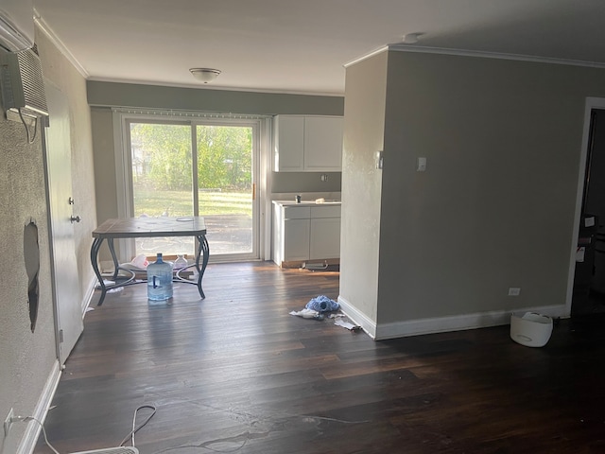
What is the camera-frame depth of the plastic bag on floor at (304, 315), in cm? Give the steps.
Edge pixels: (290, 312), (323, 317)
Actual span across the line of sight ≈ 30.3 cm
Apparent span = √((323 - 290)² + (317 - 312)²) = 33 px
Focal length ≈ 430 px
Distance from the camera = focal length × actual span / apparent span = 430 × 30.3 / 33 = 394.8 cm
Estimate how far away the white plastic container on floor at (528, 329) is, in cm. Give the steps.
Edge pixels: (509, 329), (552, 329)
Actual span across the line of sight ≈ 33.2 cm
Apparent span = 552 - 509 = 43 px
Distance from the camera = focal length × actual span / apparent span = 430 × 33.2 / 43 = 332.0 cm
